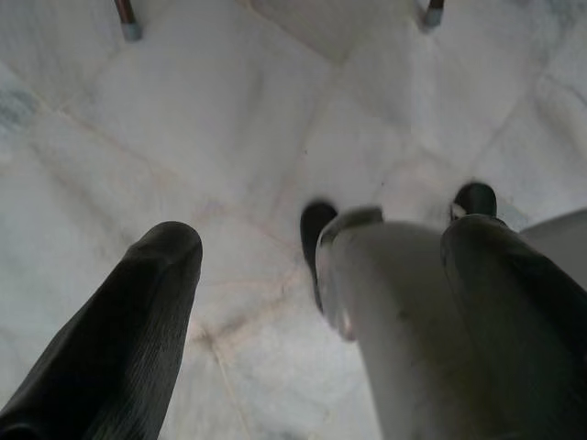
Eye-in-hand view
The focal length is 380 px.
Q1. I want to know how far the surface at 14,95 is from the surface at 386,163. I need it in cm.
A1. 56.3 centimetres

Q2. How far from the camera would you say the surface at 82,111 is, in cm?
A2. 55.1 centimetres

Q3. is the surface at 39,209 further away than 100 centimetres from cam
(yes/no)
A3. No

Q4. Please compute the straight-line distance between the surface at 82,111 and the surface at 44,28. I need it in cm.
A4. 12.5 centimetres

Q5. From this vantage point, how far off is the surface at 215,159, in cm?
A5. 56.0 centimetres

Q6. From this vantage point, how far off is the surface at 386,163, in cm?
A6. 56.5 centimetres

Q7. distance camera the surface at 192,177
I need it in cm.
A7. 56.4 centimetres

